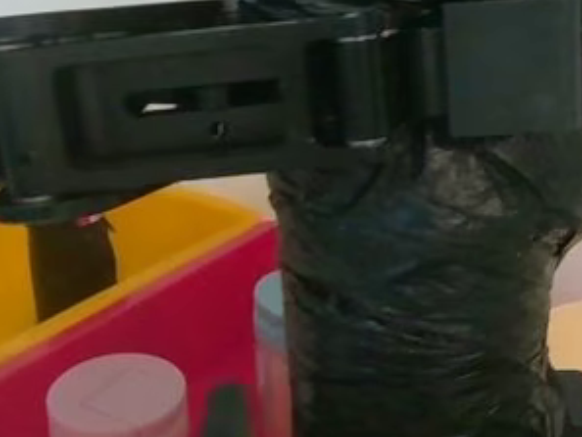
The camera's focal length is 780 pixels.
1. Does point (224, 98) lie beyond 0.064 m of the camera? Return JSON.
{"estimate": true}
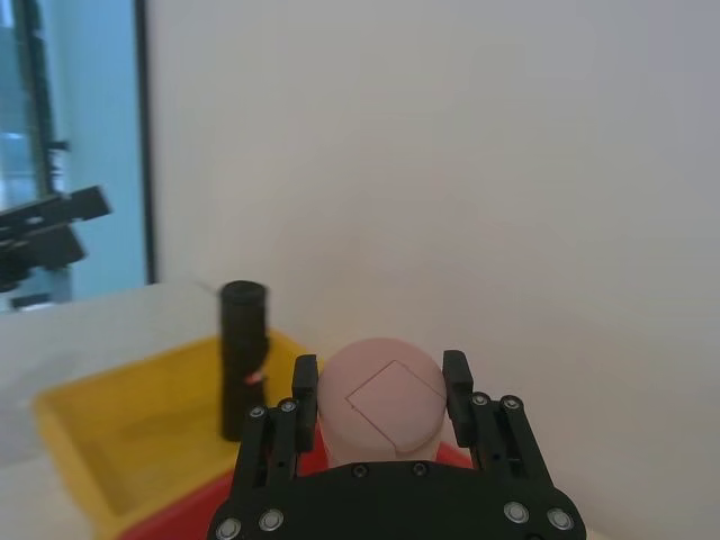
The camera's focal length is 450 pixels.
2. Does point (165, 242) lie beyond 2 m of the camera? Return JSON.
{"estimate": false}
